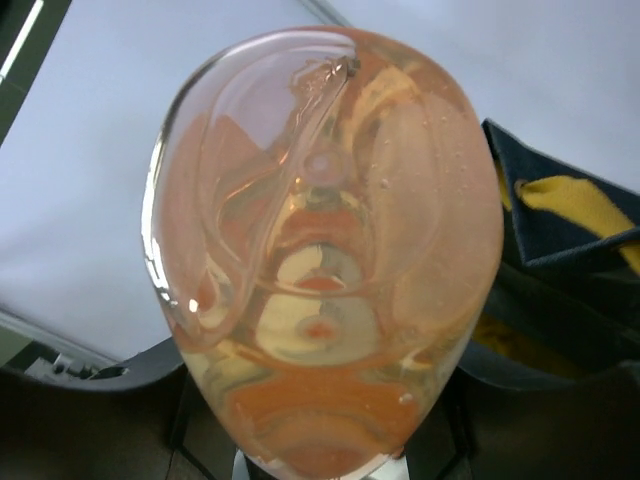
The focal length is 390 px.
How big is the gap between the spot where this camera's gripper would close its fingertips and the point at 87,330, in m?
0.83

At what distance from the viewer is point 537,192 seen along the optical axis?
321 millimetres

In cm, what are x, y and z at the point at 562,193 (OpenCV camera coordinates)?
(18.4, -3.9, 30.0)

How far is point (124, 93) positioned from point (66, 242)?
30.3cm

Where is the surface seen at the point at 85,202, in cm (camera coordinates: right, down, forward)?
(-40.3, -7.1, 65.6)

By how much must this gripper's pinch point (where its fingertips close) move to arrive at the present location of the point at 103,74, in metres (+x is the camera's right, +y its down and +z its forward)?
(-0.310, -0.259, 0.398)

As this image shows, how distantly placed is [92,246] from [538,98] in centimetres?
75.4

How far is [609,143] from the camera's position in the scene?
49.6 centimetres

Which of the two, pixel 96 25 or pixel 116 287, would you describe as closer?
pixel 96 25

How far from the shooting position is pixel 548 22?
1.418ft

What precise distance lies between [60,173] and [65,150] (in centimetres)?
4.3

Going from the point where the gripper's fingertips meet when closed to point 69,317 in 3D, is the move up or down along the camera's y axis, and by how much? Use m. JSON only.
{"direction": "down", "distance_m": 0.128}

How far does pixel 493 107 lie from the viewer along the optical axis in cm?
60.4

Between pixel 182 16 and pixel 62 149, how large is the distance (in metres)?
0.28

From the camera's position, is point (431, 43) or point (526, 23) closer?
point (526, 23)

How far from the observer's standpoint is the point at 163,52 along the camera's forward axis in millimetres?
540

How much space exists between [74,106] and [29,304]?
0.42m

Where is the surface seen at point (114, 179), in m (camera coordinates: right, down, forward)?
(-0.345, -0.107, 0.641)

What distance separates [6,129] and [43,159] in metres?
0.06

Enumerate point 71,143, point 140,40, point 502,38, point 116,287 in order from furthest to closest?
point 116,287 > point 71,143 > point 140,40 > point 502,38

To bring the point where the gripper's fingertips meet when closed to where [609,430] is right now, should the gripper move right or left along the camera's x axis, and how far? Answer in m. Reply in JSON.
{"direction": "right", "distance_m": 0.024}

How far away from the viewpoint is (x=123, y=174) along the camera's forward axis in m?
0.64

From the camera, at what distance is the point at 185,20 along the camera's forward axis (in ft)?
1.72

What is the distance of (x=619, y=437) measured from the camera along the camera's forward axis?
3.0cm

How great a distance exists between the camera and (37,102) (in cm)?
55.9

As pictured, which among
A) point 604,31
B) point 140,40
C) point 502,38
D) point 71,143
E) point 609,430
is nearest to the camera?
point 609,430

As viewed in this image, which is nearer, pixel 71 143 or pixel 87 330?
pixel 71 143
